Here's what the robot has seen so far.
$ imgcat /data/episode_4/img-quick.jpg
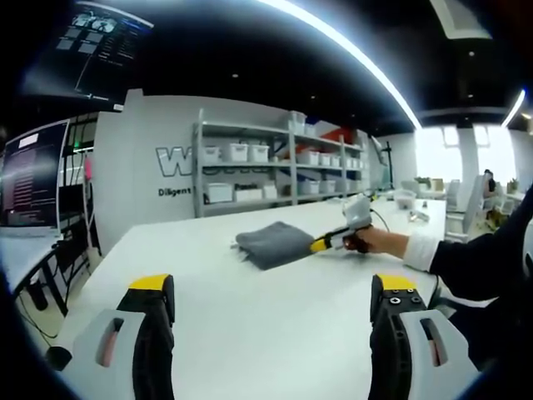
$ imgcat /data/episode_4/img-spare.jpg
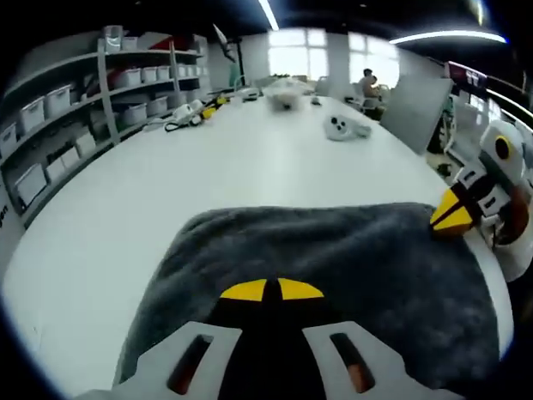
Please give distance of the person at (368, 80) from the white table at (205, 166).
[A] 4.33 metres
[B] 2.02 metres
A
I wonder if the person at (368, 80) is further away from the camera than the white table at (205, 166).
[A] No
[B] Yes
B
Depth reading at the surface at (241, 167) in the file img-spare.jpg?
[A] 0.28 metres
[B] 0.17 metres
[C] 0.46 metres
A
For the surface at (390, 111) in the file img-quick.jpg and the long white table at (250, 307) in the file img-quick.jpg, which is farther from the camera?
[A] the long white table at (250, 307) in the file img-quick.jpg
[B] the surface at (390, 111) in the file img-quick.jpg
B
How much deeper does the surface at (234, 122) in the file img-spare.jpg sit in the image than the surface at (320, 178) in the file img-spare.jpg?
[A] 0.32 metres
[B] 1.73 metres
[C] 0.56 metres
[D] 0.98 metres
A
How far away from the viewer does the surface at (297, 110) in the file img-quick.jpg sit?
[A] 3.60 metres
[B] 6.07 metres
A
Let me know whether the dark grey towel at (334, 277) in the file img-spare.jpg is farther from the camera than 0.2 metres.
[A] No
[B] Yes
A
